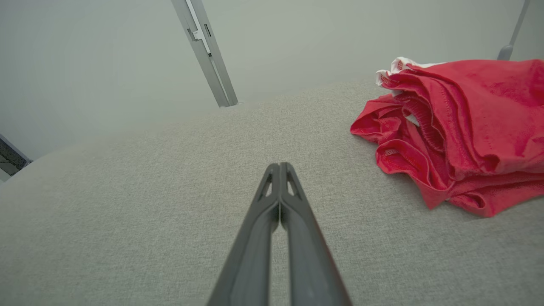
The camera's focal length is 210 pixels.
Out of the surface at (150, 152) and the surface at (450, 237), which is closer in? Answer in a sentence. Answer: Pretty sure it's the surface at (450, 237).
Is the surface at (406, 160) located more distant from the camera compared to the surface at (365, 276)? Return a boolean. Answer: true
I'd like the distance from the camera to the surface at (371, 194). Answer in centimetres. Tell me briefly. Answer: 20.2 cm from the camera.
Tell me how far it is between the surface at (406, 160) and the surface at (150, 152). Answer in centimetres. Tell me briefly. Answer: About 37.3 cm, straight-line.
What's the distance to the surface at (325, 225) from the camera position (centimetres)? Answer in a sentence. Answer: It's roughly 19.0 cm from the lens.
